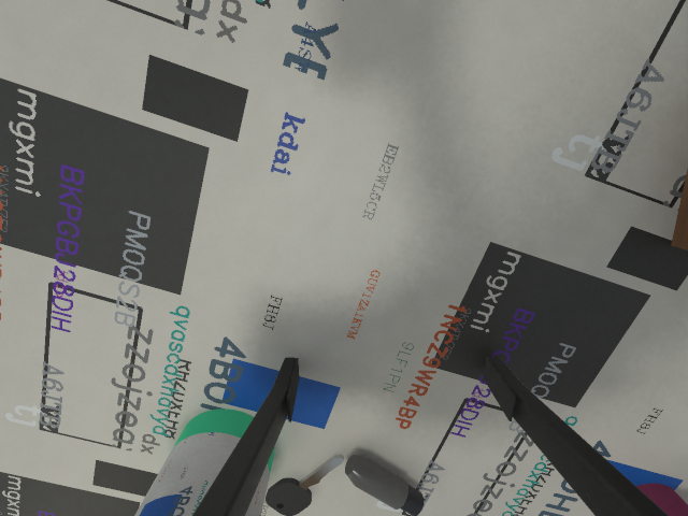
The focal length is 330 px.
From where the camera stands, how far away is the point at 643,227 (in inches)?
5.63

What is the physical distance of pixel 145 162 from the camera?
13.4 cm

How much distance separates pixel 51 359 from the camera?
0.16 metres

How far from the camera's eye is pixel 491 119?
12.9cm

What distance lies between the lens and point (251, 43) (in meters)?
0.12

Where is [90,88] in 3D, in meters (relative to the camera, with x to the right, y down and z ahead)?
(-0.095, -0.063, 0.125)

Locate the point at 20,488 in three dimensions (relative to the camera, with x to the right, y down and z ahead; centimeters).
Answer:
(-18.2, 13.0, 18.8)

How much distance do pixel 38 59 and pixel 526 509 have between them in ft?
1.04

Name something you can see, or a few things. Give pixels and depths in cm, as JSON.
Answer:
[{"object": "plug", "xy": [384, 484], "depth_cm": 17.1}, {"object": "key", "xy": [297, 491], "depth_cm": 18.6}]

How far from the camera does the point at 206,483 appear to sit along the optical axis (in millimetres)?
135

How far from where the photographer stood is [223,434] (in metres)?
0.16

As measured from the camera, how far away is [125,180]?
5.34 inches

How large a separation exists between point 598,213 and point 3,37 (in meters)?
0.24
